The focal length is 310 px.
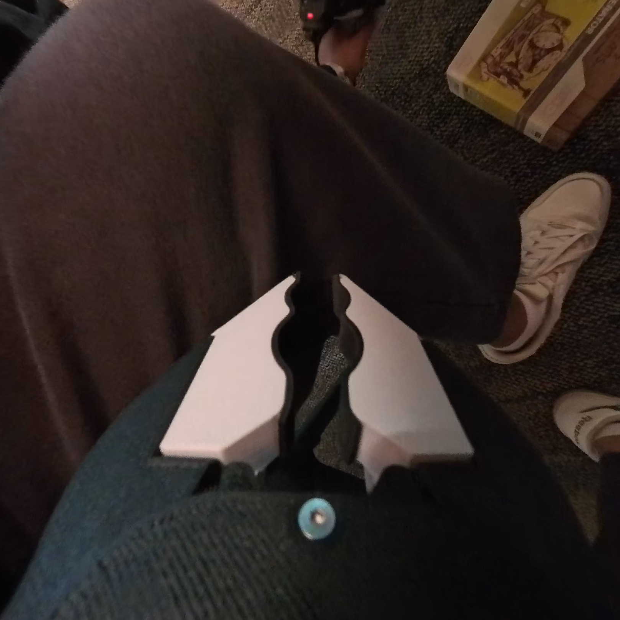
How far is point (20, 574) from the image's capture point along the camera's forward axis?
0.148 meters

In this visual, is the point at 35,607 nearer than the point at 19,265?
Yes

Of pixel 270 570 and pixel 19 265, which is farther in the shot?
pixel 19 265

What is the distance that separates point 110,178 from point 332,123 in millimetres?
95

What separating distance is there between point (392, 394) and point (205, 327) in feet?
0.327

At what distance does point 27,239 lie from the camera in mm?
129

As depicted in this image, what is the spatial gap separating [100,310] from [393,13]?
67.1 cm

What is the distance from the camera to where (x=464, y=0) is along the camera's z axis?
46.3cm

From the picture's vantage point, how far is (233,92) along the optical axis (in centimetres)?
13.2

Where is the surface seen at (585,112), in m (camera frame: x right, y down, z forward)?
(0.348, -0.249, 0.374)

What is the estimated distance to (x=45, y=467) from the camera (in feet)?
0.486

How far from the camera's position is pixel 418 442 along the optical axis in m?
0.065

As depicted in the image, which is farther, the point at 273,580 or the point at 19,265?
the point at 19,265

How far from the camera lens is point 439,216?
0.222 metres

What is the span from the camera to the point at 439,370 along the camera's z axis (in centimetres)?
8.2

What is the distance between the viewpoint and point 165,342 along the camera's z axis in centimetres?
14.4

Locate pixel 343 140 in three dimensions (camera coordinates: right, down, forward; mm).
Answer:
(15, -77, 139)

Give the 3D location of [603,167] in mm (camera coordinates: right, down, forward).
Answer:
(411, -199, 416)

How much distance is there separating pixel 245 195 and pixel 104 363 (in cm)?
9.8

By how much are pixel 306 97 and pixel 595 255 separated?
520mm

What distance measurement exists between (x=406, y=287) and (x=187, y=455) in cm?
15.7
